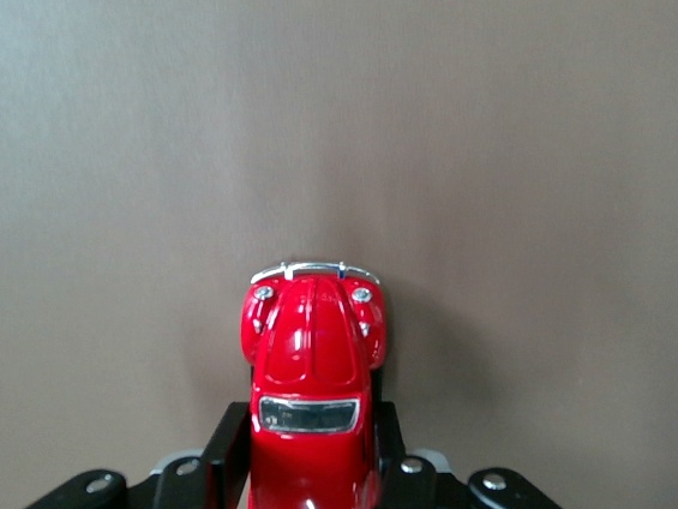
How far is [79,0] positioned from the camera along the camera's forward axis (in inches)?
5.80

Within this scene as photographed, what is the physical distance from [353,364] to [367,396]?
1.1 centimetres

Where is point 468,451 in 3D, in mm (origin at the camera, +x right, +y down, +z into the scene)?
(49, 75, 175)

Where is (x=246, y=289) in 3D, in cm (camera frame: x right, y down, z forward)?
(-3.2, 1.2, 16.4)

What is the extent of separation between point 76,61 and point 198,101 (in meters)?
0.042

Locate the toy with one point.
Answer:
(310, 354)

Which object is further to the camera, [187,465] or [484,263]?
[484,263]

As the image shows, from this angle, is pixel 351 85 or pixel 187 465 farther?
pixel 351 85

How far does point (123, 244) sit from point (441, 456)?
0.420ft

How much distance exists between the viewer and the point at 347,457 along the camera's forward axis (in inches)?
5.14

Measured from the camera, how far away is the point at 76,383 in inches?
6.79

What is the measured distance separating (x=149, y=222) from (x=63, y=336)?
0.180ft

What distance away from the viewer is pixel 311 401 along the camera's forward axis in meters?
0.131

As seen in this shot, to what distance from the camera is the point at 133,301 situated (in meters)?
0.165

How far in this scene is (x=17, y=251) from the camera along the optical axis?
0.535 ft

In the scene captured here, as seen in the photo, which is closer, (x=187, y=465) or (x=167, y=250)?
(x=187, y=465)

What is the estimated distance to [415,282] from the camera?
16.2 cm

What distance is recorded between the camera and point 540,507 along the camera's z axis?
99 mm
